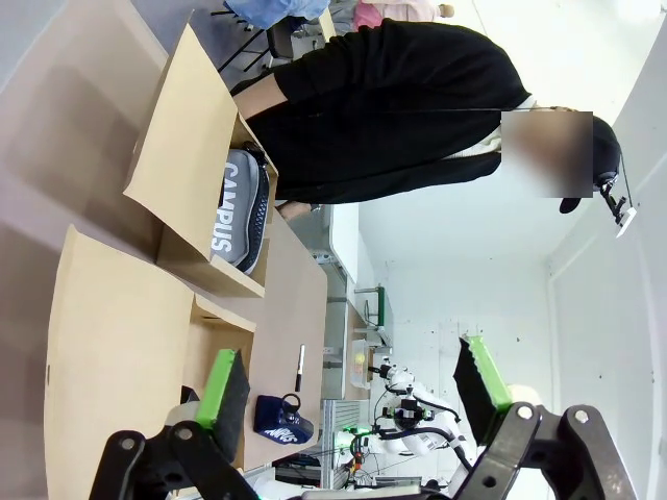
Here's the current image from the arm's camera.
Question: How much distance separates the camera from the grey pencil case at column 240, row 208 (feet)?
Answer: 1.9 ft.

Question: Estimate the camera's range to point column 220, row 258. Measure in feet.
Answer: 1.5 ft.

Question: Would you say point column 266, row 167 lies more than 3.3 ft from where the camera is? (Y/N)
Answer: N.

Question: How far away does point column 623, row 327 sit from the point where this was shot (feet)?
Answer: 7.7 ft.

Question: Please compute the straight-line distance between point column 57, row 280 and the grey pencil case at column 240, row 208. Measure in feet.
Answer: 1.2 ft.

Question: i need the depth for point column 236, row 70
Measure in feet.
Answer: 7.4 ft.

